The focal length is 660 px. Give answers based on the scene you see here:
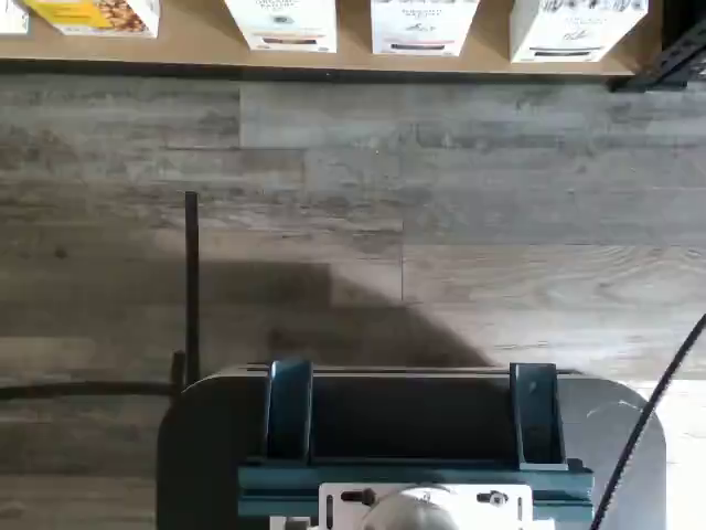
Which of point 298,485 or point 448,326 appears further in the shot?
point 448,326

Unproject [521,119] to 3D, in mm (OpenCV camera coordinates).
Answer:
(235, -233, 989)

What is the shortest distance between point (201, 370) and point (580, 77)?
2.330 feet

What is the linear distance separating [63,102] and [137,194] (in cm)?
17.7

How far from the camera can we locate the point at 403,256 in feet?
3.249

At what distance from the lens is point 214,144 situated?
1.001 meters

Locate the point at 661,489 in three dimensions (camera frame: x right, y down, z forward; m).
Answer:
(0.299, 0.212, 0.671)

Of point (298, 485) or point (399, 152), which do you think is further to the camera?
point (399, 152)

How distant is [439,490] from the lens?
0.594 m

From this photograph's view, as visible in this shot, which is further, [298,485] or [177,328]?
[177,328]

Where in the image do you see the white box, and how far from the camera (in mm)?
(579, 28), 782 mm

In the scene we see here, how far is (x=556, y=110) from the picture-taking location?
988mm

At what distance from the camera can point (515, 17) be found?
2.855 ft

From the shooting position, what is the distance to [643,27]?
90.5 centimetres

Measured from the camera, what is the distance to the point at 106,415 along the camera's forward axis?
1007mm

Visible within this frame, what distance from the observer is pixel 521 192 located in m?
0.987

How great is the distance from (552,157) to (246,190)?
1.500 feet

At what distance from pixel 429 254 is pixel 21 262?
0.613 meters
